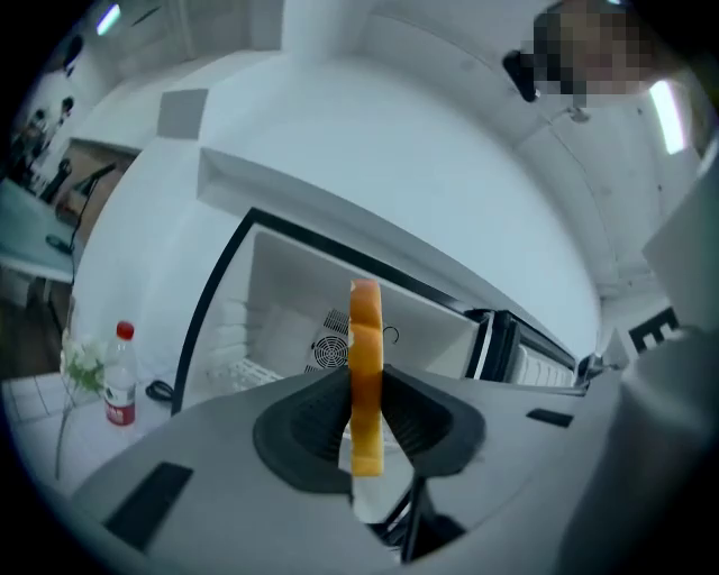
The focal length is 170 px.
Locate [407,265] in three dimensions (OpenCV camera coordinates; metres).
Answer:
(0.179, -0.081, 0.654)

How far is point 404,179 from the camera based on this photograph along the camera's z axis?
0.538 m

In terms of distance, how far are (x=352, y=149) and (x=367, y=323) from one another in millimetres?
649

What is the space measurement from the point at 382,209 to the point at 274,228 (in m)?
0.375

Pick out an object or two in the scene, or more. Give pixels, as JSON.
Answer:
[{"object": "red-capped bottle", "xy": [120, 377]}]

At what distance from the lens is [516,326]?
186 mm

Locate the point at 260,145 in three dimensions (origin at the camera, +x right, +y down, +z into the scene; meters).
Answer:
(-0.349, -0.484, 0.430)

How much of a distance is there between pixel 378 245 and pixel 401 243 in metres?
0.094

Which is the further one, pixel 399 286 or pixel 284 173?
pixel 284 173

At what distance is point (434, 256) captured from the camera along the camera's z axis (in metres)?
0.576

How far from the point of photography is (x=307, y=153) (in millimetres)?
465

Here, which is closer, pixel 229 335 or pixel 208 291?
pixel 208 291

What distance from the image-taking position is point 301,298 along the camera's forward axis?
1.295 ft

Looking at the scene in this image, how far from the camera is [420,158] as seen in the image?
57.8 cm

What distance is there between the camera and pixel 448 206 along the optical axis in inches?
22.46

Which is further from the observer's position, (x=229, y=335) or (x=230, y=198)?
(x=230, y=198)

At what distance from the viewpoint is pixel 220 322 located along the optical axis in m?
0.200

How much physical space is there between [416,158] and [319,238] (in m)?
0.634
